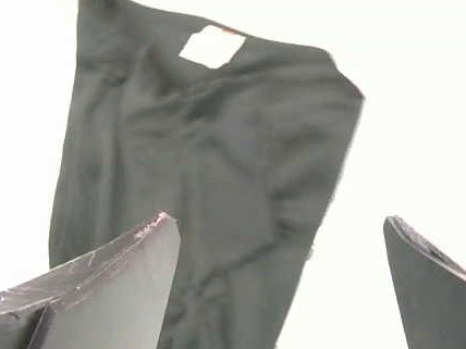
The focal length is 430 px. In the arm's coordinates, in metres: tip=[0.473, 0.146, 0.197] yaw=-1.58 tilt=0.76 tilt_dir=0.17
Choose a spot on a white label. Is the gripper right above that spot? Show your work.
White label: at (212, 46)
Where the gripper would land: (320, 164)
Offset right in the image ≈ -0.083 m
Offset up in the image ≈ 0.089 m
Image right, in the arm's axes = (cos(yaw), sin(yaw)) = (cos(-1.58), sin(-1.58)) = (-0.009, -1.000)
Image up, in the arm's axes = (-sin(yaw), cos(yaw)) = (1.000, -0.009)
Move = offset right * image right + offset up * image up = -0.083 * (-0.009, -1.000) + 0.089 * (1.000, -0.009) = (0.090, 0.082) m
New position = tip + move = (0.473, 0.146) + (0.090, 0.082) = (0.563, 0.228) m
Distance to move = sqrt(0.090^2 + 0.082^2) = 0.122 m
Lined up (within 0.02 m)? 0.122 >= 0.02, so no
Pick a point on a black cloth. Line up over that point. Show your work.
Black cloth: at (234, 148)
Where the gripper would land: (320, 164)
Offset right in the image ≈ -0.066 m
Offset up in the image ≈ 0.011 m
Image right, in the arm's axes = (cos(yaw), sin(yaw)) = (cos(-1.58), sin(-1.58)) = (-0.009, -1.000)
Image up, in the arm's axes = (-sin(yaw), cos(yaw)) = (1.000, -0.009)
Move = offset right * image right + offset up * image up = -0.066 * (-0.009, -1.000) + 0.011 * (1.000, -0.009) = (0.012, 0.066) m
New position = tip + move = (0.473, 0.146) + (0.012, 0.066) = (0.485, 0.212) m
Distance to move = sqrt(0.012^2 + 0.066^2) = 0.067 m
Lined up before moving (within 0.02 m)? 0.067 >= 0.02, so no
